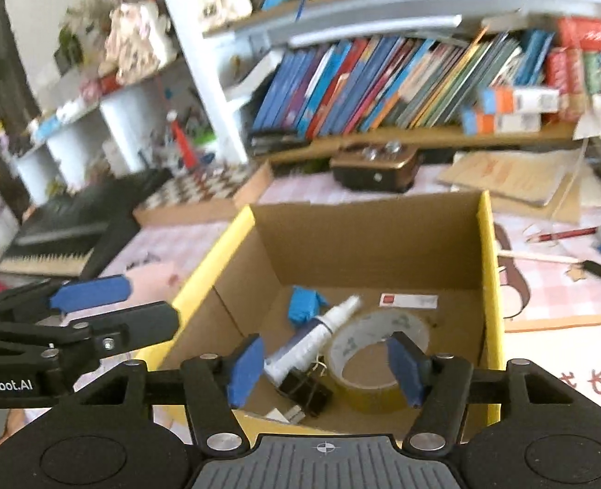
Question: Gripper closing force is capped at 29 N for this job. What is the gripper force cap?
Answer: 29 N

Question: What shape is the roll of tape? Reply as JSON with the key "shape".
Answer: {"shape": "ring"}

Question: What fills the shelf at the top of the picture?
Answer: It is a row of books.

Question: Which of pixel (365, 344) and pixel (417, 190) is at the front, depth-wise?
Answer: pixel (365, 344)

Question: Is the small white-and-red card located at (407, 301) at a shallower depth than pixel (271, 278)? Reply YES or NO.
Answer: YES

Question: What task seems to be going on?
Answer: Picking or placing items in a box

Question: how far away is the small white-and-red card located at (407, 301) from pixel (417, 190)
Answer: about 0.265 metres

